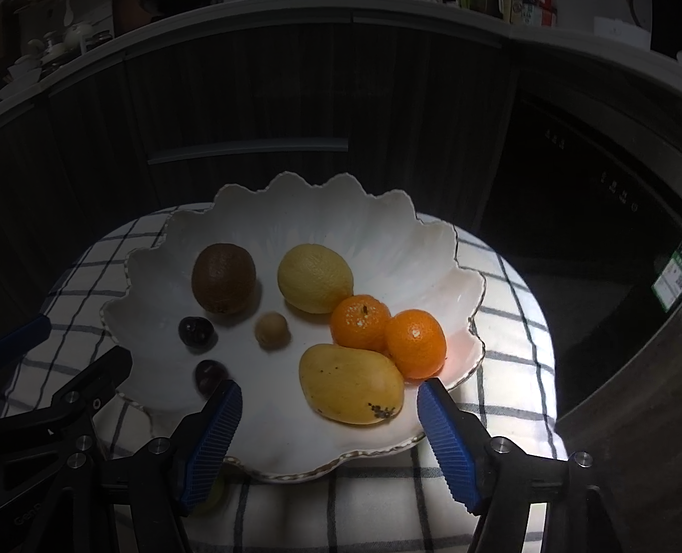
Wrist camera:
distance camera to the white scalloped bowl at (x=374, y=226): 30.3 centimetres.
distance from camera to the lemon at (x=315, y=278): 22.9 centimetres.
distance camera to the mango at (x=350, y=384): 17.4 centimetres.
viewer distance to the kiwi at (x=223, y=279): 23.0 centimetres.
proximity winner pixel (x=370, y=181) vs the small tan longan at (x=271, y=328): The small tan longan at (x=271, y=328).
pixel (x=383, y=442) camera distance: 14.0 centimetres.
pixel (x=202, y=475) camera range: 6.7 centimetres.
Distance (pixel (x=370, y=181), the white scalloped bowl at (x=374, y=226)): 55.8 centimetres.
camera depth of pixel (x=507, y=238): 69.9 centimetres.
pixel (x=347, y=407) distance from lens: 16.9 centimetres.
